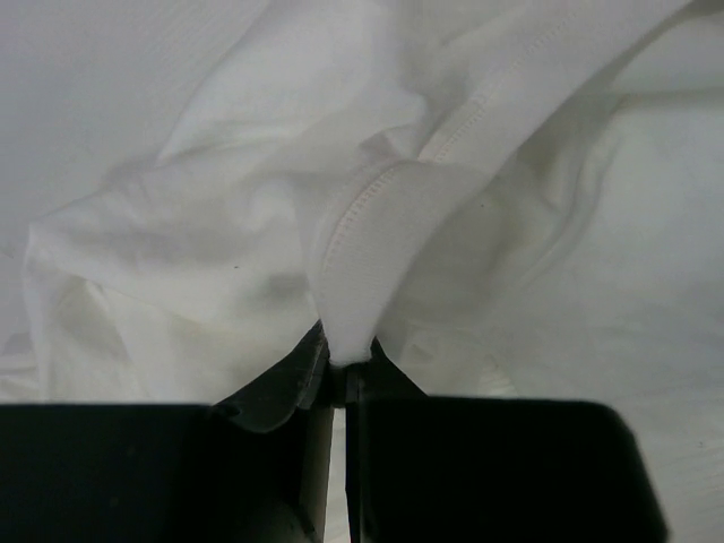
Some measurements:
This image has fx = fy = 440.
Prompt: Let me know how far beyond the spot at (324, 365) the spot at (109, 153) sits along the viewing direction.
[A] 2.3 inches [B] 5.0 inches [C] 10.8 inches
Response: B

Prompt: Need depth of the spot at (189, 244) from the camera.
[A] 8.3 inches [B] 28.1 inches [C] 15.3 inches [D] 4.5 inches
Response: A

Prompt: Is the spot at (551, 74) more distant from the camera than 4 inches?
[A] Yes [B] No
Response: A

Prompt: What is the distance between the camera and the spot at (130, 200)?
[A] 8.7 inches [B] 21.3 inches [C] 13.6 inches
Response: A

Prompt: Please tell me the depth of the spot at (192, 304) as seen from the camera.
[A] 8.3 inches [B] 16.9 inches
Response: A

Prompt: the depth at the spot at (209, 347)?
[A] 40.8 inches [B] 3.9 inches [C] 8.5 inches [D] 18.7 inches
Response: C

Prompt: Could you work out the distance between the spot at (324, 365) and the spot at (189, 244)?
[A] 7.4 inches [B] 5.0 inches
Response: B

